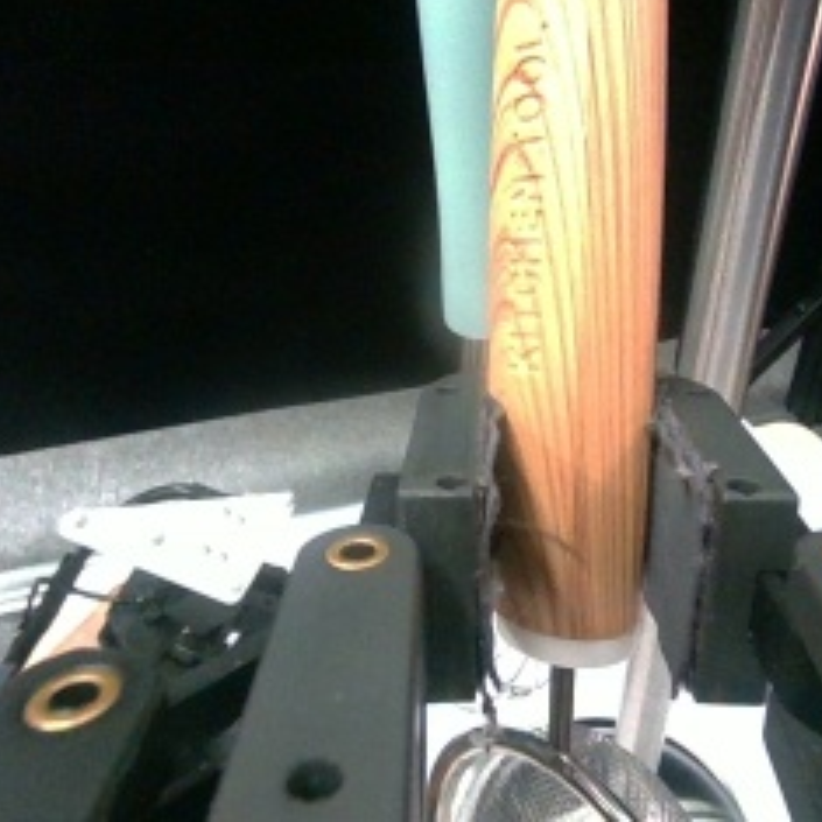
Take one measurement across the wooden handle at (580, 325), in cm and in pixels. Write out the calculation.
True span ≈ 2.1 cm
Opposite edges: (491, 325), (655, 325)
Span in the image = 655 - 491 = 164 px
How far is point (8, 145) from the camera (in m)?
0.981
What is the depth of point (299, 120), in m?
1.076
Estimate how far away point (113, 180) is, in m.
1.047
